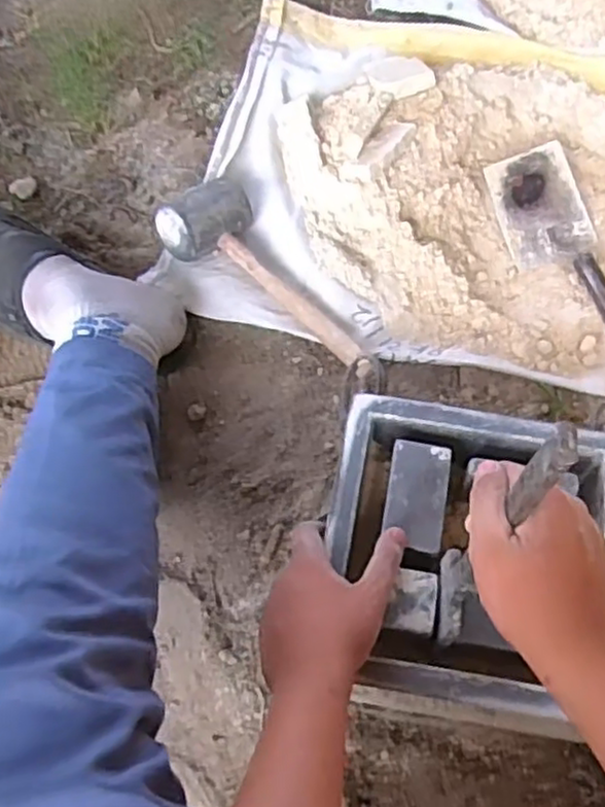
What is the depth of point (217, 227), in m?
0.754
